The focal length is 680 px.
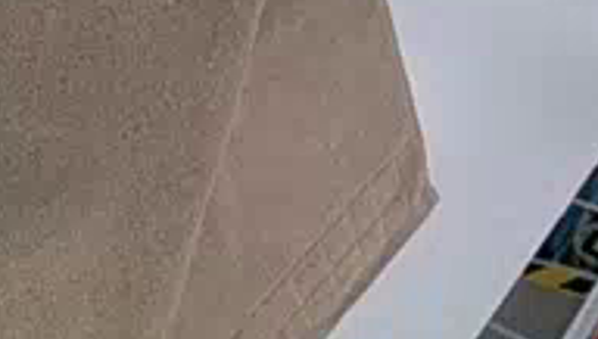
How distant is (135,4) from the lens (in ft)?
1.00

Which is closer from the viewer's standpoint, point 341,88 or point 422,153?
point 341,88

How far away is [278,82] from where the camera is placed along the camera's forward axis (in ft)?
1.29

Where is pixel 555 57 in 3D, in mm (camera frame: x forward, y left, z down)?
(661, -238, -106)

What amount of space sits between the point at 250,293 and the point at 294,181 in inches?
2.87

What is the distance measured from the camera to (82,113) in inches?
11.76

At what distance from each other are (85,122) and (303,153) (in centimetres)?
15.8

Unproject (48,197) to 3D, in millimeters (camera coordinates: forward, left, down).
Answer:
(294, 113, 13)

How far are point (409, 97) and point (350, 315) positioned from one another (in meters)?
0.16

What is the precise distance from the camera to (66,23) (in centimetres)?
28.4

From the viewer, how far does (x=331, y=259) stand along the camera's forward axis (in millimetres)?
465

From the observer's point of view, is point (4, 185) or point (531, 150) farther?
point (531, 150)

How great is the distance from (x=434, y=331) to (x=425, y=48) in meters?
0.25

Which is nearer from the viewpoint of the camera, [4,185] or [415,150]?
[4,185]

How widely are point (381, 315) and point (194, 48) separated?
0.946 ft

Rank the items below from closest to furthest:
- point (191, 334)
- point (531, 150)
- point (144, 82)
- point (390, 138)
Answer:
point (144, 82) < point (191, 334) < point (390, 138) < point (531, 150)

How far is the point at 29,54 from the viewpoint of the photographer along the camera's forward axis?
27.4 cm

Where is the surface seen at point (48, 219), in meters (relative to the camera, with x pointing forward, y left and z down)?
(0.296, 0.114, 0.023)

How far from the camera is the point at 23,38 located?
0.885ft

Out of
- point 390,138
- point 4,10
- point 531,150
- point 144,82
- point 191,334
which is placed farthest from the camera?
point 531,150

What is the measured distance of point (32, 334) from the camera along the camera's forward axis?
0.30 m

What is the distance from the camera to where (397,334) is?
55.9cm

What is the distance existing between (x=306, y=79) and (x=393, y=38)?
0.09 m
